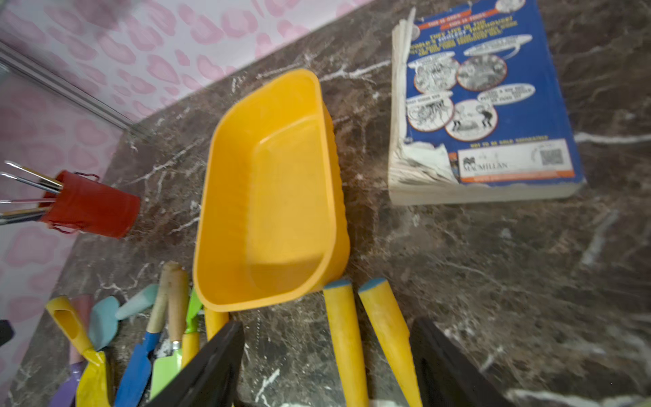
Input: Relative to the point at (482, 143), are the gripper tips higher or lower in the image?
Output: lower
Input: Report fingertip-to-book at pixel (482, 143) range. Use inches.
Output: 7.3 inches
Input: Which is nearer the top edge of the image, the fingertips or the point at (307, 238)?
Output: the point at (307, 238)
